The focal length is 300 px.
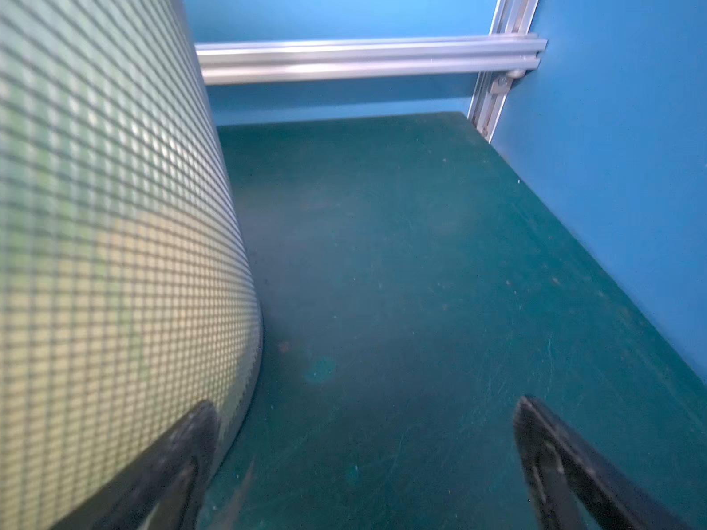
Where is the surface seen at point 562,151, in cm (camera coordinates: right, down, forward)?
(24.3, -12.4, 33.9)

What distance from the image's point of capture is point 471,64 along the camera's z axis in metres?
0.33

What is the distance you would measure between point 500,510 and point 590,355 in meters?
0.12

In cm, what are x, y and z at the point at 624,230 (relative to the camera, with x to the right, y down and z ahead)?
(26.2, -3.1, 28.4)

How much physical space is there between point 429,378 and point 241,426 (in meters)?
0.11

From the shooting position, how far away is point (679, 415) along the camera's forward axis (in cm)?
18.3

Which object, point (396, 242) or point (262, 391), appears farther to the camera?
point (396, 242)

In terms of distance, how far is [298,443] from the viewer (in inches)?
6.66

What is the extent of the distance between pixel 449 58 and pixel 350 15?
122 millimetres

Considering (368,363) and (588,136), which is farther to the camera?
(588,136)

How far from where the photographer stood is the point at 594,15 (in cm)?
27.9

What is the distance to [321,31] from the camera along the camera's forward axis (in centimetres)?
33.3

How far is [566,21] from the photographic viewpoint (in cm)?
30.9

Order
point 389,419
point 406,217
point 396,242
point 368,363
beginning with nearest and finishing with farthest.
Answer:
point 389,419 → point 368,363 → point 396,242 → point 406,217

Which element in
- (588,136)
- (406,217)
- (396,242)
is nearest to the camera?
(396,242)

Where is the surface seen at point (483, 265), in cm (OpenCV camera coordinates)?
(11.0, 0.0, 25.2)

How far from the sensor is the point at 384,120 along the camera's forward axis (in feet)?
1.32

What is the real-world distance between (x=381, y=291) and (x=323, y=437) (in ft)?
0.33

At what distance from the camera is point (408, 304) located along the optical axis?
0.740 feet

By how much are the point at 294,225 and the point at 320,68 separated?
0.607ft

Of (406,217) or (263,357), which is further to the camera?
(406,217)

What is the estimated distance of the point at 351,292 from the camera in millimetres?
231

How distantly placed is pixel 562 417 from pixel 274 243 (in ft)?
0.76
